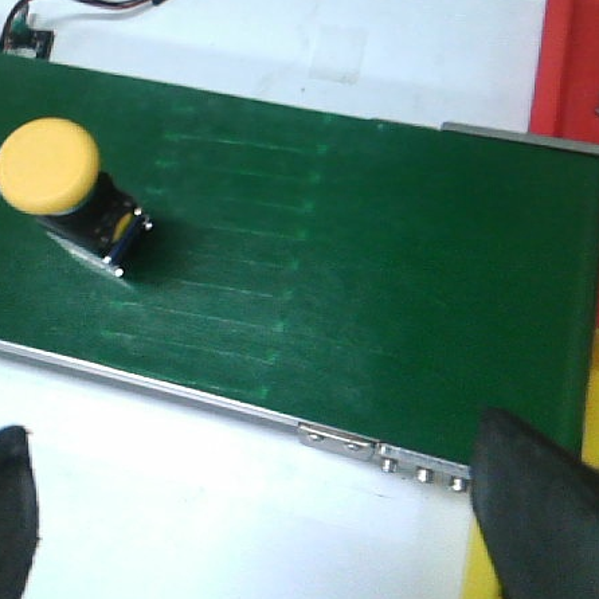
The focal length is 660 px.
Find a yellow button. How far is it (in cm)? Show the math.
Location: (46, 163)
Opposite edges: (47, 118), (47, 214)
Size in the image = 214 − 118 = 96 px
Actual size ≈ 3.6 cm
Distance = focal length × actual size ÷ size in the image = 660 × 3.6 ÷ 96 = 24.8 cm
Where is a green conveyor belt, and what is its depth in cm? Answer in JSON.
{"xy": [378, 280], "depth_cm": 29.1}
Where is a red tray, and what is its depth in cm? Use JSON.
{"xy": [598, 24], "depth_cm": 40.3}
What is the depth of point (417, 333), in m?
0.282
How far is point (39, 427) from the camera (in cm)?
35.7
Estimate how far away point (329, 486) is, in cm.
33.4
